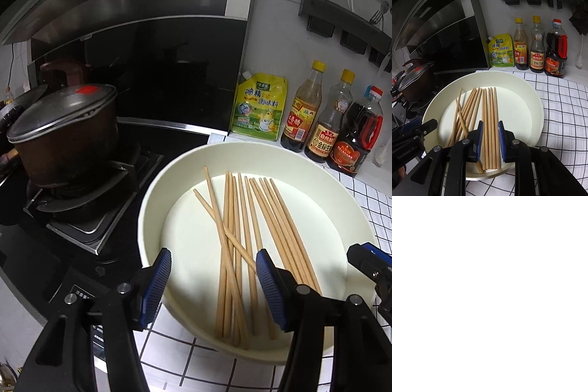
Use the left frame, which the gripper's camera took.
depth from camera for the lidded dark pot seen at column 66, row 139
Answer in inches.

approximately 7.2 inches

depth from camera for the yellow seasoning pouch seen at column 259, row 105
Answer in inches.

approximately 16.5 inches

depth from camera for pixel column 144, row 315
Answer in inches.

approximately 2.6 inches

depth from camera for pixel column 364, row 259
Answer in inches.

approximately 3.7 inches

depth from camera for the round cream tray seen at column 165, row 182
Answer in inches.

approximately 8.6 inches

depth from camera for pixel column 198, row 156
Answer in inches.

approximately 10.0 inches

